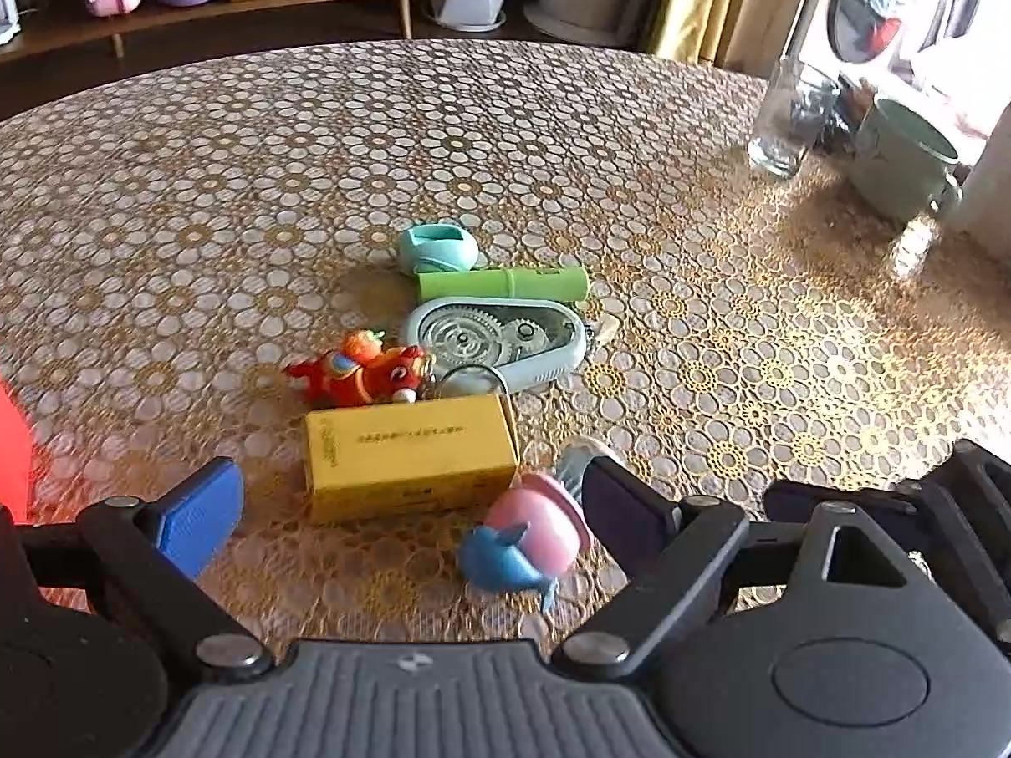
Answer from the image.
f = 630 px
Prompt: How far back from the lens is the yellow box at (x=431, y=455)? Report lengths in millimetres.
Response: 200 mm

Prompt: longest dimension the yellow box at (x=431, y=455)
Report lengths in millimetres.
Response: 68 mm

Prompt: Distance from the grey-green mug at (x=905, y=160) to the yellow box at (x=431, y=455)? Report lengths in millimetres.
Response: 411 mm

